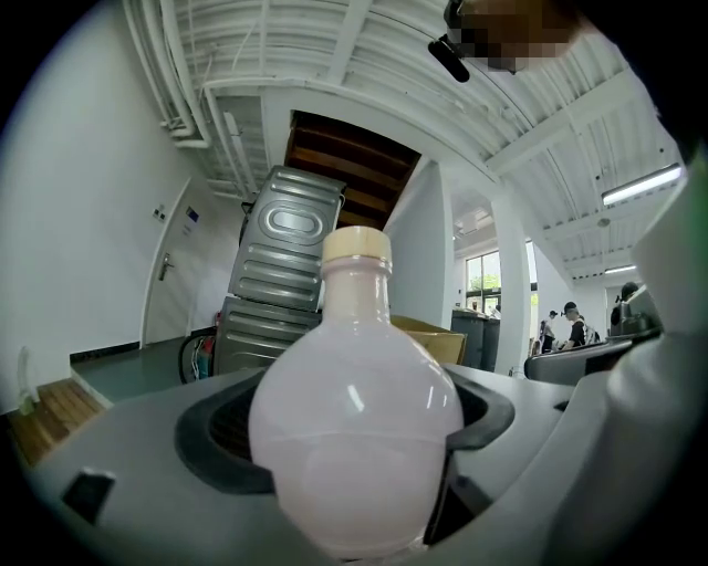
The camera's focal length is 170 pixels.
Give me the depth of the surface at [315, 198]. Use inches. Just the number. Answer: 36.0
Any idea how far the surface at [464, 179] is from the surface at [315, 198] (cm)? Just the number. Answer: 153.7
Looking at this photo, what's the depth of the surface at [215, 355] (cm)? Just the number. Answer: 66.0
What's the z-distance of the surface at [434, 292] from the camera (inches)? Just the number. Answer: 45.7
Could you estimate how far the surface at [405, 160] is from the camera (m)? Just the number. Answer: 1.424
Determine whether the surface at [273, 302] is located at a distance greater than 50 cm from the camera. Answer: Yep.
